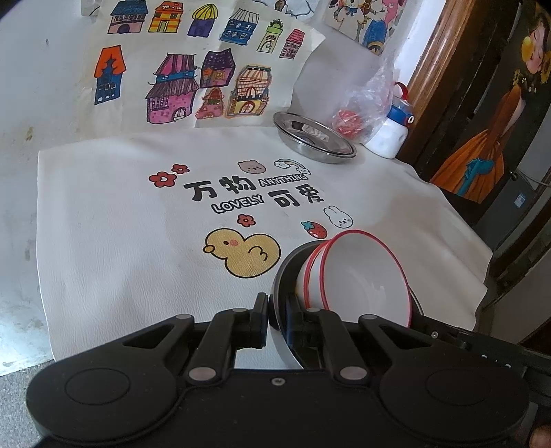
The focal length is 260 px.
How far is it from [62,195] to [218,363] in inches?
10.06

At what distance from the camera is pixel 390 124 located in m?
0.527

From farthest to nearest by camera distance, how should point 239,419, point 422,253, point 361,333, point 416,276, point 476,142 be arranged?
point 476,142 > point 422,253 > point 416,276 > point 361,333 > point 239,419

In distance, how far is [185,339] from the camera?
7.9 centimetres

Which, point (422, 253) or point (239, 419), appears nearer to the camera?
point (239, 419)

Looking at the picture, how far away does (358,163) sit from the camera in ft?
1.612

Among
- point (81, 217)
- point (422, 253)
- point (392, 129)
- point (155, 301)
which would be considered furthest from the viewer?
point (392, 129)

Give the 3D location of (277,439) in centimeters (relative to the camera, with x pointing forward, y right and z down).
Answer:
(4.0, 0.0, 4.0)

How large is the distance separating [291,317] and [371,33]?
2.086 ft

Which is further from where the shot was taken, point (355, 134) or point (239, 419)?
point (355, 134)

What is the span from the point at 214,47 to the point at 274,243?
0.964 feet

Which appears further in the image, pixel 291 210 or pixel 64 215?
pixel 291 210

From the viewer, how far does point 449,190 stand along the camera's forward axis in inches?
37.74

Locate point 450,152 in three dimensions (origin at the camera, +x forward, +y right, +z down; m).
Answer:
(0.787, 0.667, -0.325)

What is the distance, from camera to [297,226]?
284 millimetres

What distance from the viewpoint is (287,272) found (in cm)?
15.3

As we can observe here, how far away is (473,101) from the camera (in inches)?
24.49

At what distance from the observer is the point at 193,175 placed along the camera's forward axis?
0.286 meters

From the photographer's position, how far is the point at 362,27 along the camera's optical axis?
40.0 centimetres

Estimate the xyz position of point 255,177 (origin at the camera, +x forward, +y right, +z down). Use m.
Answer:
(0.326, -0.028, -0.077)

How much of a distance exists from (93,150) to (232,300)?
0.265 m

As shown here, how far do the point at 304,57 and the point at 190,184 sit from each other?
341 mm

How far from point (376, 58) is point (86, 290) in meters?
0.720
